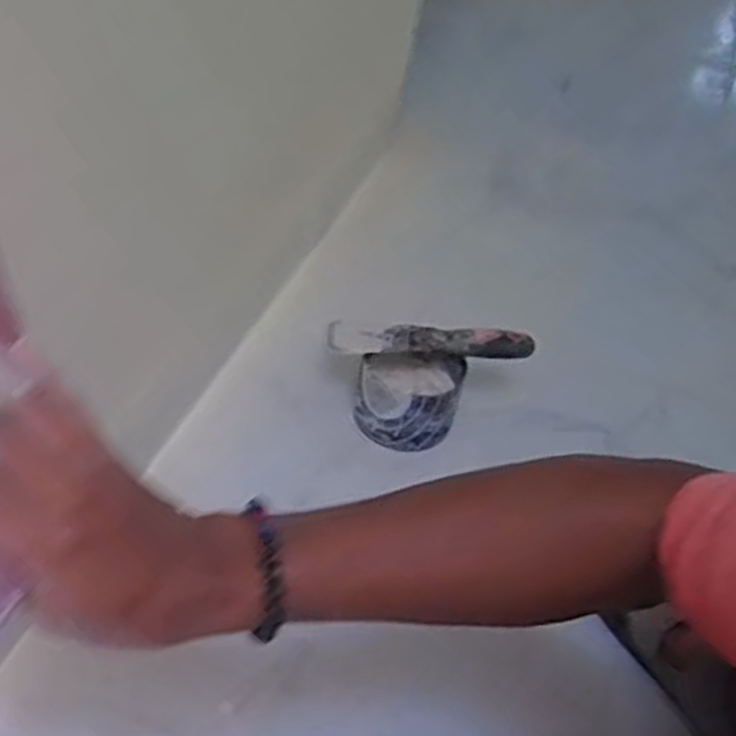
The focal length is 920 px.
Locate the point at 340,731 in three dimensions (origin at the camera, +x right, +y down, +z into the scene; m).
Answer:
(-0.020, 0.276, 0.685)

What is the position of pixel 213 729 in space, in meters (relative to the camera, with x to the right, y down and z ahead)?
(-0.115, 0.270, 0.668)

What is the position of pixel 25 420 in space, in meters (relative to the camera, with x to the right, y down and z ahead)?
(-0.138, 0.021, 0.364)

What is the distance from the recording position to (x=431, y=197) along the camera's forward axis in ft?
3.79

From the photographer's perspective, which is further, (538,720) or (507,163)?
(507,163)

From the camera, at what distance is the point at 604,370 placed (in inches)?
44.43

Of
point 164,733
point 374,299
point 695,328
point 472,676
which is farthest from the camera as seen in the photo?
point 374,299

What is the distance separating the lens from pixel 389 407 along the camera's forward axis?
0.88 meters

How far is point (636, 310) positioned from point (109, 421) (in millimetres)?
614

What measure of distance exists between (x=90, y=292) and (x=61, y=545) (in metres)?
0.54

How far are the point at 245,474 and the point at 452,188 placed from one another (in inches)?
18.29

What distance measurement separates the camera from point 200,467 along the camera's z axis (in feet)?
2.92

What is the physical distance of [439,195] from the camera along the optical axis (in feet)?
3.78

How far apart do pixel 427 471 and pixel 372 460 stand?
0.175ft

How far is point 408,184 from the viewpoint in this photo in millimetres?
1160

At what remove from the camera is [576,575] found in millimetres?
415

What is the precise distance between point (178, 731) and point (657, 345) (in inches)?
28.03

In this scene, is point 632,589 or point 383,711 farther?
point 383,711

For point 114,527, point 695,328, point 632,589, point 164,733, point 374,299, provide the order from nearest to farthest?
point 114,527, point 632,589, point 164,733, point 695,328, point 374,299

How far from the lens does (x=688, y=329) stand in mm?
1080

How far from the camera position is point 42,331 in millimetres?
840

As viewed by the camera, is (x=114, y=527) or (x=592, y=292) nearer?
(x=114, y=527)

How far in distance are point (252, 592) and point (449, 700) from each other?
383 millimetres
